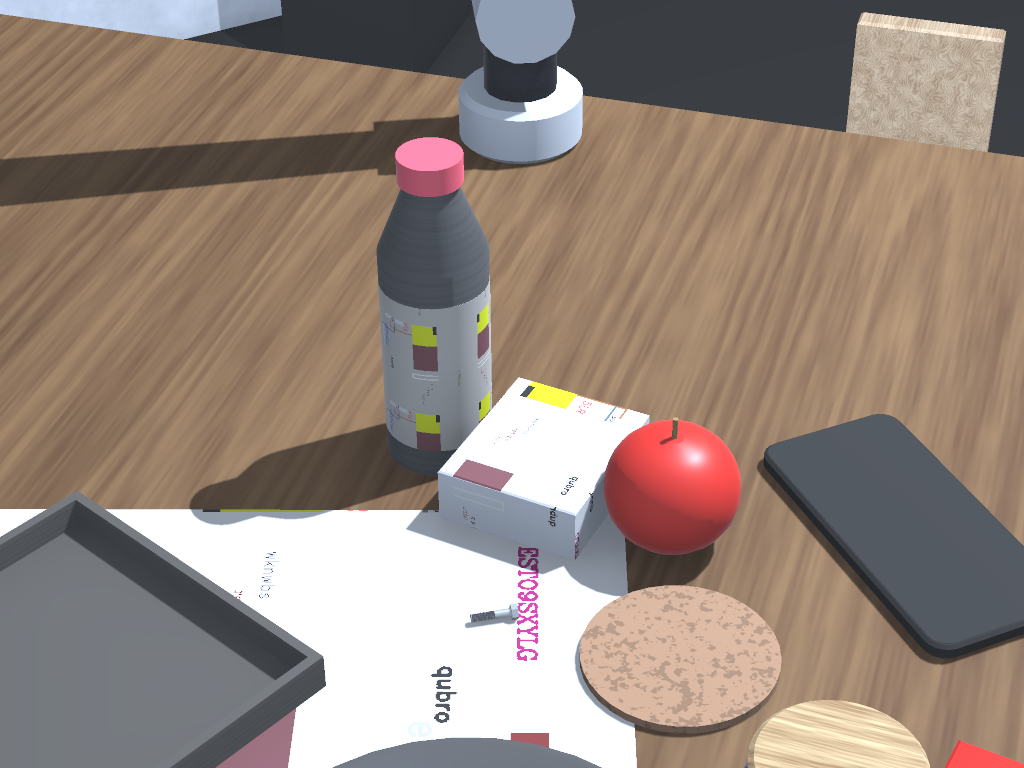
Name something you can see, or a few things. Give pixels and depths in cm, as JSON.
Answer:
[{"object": "phone", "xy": [908, 531], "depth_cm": 90.0}, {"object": "bottle", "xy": [433, 309], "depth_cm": 89.1}]

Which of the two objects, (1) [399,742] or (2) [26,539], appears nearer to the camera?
(1) [399,742]

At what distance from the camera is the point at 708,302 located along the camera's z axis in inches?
41.96

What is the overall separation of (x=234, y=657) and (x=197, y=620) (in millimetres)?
30

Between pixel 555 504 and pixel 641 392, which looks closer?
pixel 555 504

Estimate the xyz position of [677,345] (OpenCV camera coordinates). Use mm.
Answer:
(86, -20, 1034)

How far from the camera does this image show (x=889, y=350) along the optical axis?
1.03m

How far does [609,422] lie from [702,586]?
0.315 feet

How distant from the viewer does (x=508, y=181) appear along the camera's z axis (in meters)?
1.17

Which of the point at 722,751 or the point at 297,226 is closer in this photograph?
the point at 722,751

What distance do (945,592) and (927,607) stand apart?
1.3cm

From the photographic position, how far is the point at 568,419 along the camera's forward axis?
936 millimetres

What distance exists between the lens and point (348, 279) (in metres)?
1.09

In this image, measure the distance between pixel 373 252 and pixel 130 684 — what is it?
351mm

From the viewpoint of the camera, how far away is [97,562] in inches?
35.22

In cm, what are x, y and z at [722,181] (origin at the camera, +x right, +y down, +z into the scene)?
(12.4, -11.9, 116.8)

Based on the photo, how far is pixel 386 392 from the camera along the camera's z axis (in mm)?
939

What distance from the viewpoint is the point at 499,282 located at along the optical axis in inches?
42.64
